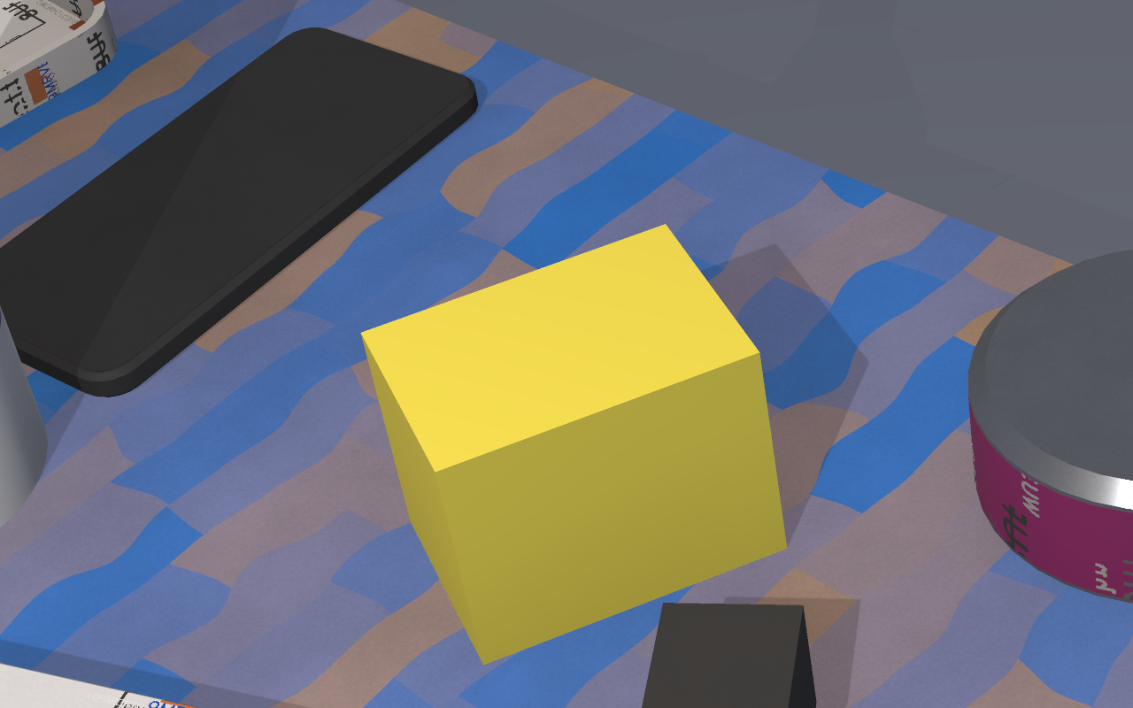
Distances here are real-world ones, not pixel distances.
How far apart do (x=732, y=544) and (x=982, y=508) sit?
0.180 feet

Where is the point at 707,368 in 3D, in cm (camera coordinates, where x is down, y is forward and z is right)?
(0.3, 54.5, 2.9)

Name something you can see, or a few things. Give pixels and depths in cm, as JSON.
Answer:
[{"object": "phone", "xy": [219, 205], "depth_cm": 70.3}]

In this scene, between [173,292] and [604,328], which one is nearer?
[604,328]

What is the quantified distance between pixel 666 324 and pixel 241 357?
148mm

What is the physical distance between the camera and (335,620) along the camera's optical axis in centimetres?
58.7

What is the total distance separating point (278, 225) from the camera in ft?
2.27

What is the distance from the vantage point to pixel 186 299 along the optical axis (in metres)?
0.67

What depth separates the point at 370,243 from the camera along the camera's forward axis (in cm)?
69.3

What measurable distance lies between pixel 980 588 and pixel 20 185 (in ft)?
1.03

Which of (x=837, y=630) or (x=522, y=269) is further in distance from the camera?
(x=522, y=269)

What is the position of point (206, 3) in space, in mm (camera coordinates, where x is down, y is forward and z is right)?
(-106, 801, -109)

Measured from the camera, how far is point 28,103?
0.77m

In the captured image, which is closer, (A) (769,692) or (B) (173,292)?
(A) (769,692)

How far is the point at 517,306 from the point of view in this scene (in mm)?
571

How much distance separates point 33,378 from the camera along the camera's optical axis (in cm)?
67.1

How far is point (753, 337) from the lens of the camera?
640 millimetres

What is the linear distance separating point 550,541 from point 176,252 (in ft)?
0.59
